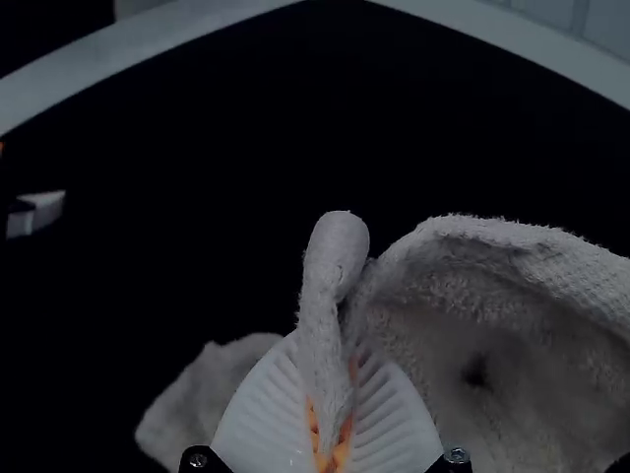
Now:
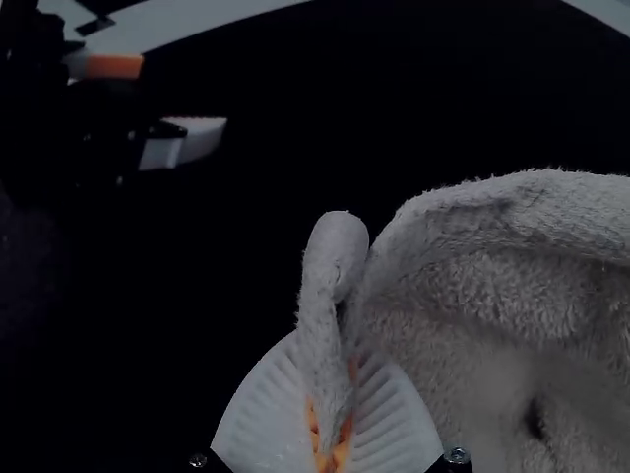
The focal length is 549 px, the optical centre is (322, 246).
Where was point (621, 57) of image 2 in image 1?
[466, 61]
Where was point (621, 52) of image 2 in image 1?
[467, 56]
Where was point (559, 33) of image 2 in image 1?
[400, 48]
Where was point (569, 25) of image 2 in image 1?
[412, 37]
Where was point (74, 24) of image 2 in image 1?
out of view
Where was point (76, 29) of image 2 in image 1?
out of view
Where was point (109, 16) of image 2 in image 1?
out of view
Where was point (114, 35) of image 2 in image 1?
out of view
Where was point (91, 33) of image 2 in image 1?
out of view
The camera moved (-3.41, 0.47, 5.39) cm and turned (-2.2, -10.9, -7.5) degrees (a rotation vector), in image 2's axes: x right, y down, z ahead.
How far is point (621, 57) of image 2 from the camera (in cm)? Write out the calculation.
Match in image 1: (466, 61)
Lens distortion: too large to triangulate
Estimated depth ≈ 52.6 cm
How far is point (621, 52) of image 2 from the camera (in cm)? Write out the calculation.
Match in image 1: (467, 56)
Lens distortion: too large to triangulate
Estimated depth ≈ 53.7 cm
